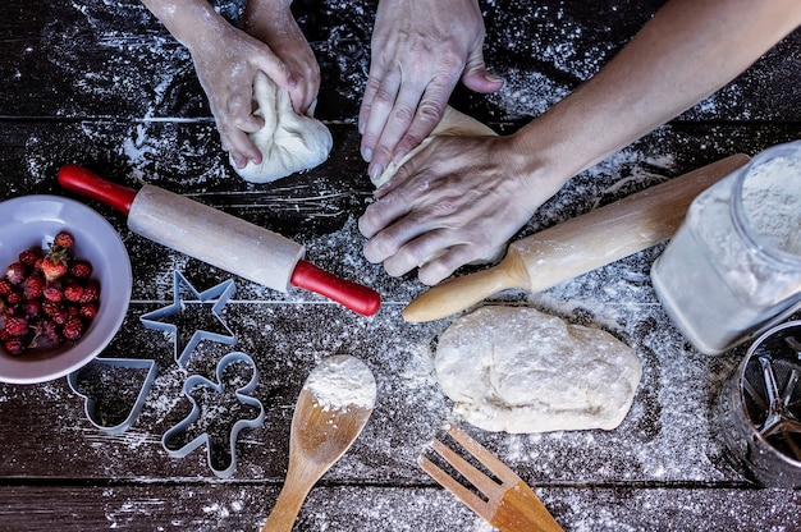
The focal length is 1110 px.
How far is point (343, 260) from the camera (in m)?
1.016
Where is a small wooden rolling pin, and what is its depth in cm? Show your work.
Location: (577, 243)
Edge pixels: (406, 320), (746, 161)
Size in pixels = sqrt((746 - 406)**2 + (320 - 161)**2) = 375 px
Real size ~ 32.5 cm
Distance = focal length * real size / size in pixels = 1110 * 32.5 / 375 = 96.2 cm
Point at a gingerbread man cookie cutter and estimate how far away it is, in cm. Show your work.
Location: (198, 409)
Edge pixels: (183, 457), (247, 356)
Size in pixels = sqrt((247 - 183)**2 + (457 - 356)**2) = 120 px
Real size ~ 10.5 cm
Distance = focal length * real size / size in pixels = 1110 * 10.5 / 120 = 97.1 cm
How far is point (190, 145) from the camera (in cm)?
104.4
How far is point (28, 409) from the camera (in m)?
0.981
